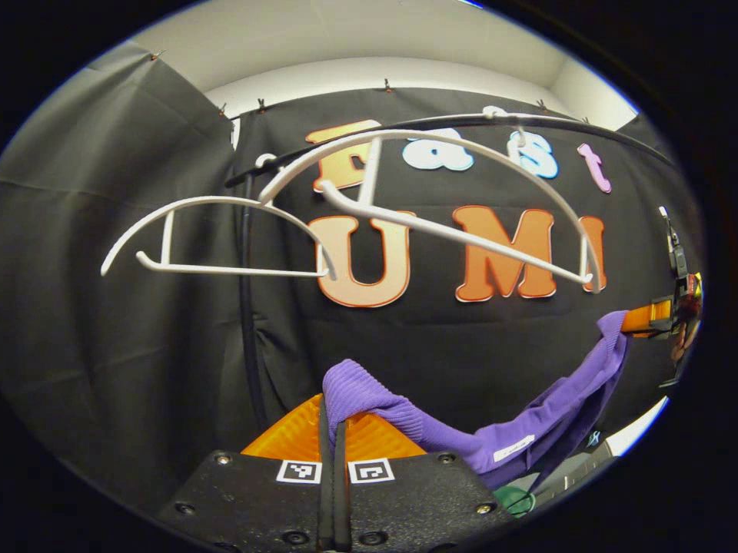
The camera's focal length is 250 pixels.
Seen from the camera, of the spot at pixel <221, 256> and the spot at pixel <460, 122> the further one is the spot at pixel <221, 256>.
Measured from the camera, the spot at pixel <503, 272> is 63.4 cm away.
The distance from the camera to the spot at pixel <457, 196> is 64.3 cm.
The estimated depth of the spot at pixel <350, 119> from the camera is 71.6 cm.
